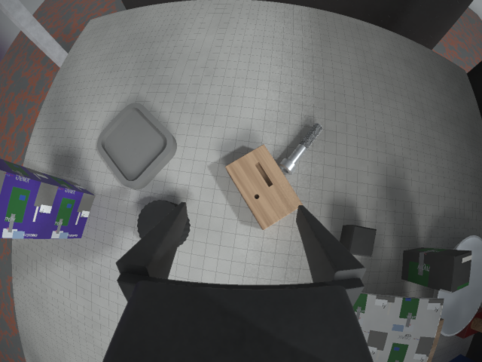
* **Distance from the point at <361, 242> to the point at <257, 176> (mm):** 131
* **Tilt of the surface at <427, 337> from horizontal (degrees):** 46
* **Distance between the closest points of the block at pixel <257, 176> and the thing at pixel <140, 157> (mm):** 69
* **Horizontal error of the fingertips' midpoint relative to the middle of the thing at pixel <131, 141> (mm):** 168
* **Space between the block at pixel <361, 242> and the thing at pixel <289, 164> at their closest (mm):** 85
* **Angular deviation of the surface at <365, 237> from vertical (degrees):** 90
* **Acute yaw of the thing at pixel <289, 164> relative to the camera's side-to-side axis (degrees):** 50
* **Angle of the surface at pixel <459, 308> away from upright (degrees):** 54
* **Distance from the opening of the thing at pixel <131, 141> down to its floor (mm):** 8
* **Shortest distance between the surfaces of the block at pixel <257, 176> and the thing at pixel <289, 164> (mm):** 5
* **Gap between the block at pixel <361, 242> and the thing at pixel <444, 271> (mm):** 70
